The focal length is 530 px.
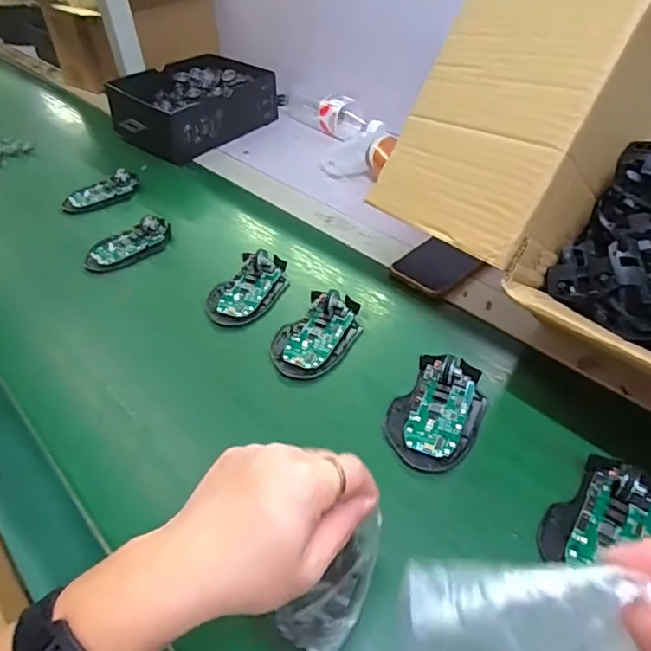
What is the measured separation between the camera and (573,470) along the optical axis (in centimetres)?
44.3

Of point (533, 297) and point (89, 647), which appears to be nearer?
point (89, 647)

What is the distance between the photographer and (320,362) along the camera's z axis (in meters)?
0.52

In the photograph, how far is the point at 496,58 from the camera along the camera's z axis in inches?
17.04

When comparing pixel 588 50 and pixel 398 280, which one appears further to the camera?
pixel 398 280

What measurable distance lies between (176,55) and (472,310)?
744 millimetres

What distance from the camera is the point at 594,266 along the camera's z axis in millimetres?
444

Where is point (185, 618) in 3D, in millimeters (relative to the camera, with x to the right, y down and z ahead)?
(-69, 142, 271)

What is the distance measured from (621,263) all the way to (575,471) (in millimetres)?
170

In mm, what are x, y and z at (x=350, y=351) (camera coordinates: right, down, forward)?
(25, 25, 535)

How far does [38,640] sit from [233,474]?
11.5cm

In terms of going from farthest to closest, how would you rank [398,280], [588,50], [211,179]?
1. [211,179]
2. [398,280]
3. [588,50]

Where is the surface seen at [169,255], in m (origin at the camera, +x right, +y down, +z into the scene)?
(-0.201, -0.091, 0.674)

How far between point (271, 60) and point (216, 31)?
149 millimetres

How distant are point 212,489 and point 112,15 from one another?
2.737 feet

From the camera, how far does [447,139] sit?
46.1 centimetres

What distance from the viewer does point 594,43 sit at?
0.38m

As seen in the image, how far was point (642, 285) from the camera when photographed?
1.337ft

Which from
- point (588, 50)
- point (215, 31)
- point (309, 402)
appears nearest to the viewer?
point (588, 50)

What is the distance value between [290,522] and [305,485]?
0.02 meters

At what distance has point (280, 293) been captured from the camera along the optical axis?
599 millimetres

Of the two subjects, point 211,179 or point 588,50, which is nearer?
point 588,50

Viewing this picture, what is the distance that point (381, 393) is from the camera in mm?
500
